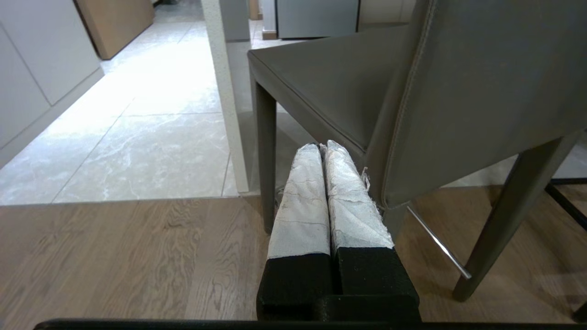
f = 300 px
Can you measure the point at (102, 55) to the point at (309, 19), in feet?
5.0 feet
Guess how far the point at (503, 58) is from the lens. (Unit: feet)
0.8 feet
Estimate how far from the lens the point at (492, 170) is. (Unit: feet)
3.8 feet
What distance separates the point at (495, 299) from the camera, in feet?
2.6 feet
